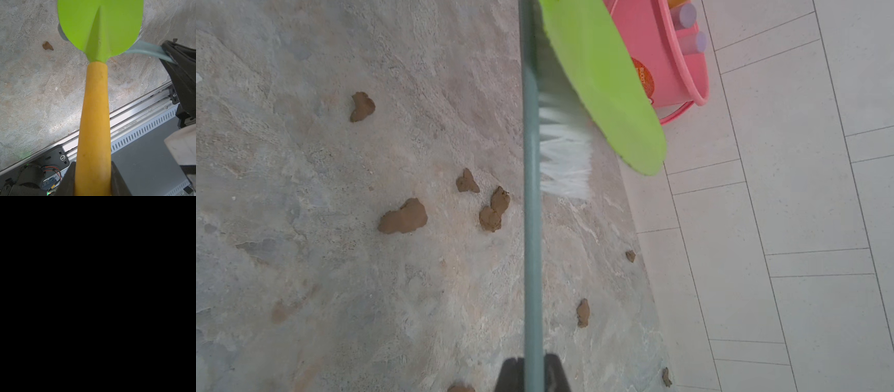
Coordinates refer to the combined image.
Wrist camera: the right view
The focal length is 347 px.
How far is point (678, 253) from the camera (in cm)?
66.7
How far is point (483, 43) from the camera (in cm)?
41.6
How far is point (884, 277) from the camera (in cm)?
51.4
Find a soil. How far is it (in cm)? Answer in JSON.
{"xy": [402, 216], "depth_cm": 27.9}
